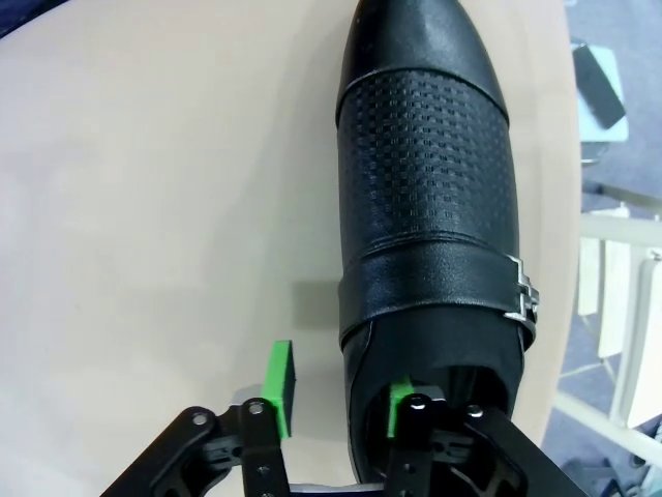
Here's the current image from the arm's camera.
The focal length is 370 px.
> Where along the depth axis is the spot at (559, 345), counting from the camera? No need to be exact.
The camera is 8 inches from the spot at (559, 345).
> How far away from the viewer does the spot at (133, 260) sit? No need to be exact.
That's 8 inches.
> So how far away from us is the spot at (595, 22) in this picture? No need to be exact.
Close to 32 inches.
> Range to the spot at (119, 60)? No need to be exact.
I'd estimate 7 inches.
